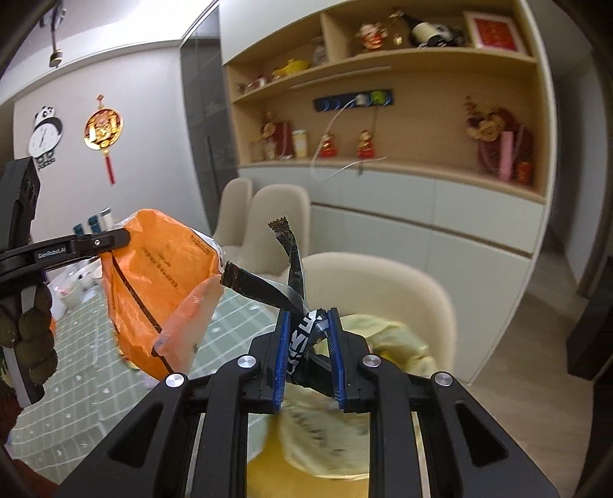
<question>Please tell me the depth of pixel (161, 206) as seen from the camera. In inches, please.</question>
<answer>76 inches</answer>
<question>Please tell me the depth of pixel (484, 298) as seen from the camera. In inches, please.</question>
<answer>28 inches</answer>
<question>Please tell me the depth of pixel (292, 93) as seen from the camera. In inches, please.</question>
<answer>49 inches</answer>
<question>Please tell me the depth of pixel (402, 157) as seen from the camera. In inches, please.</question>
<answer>40 inches</answer>
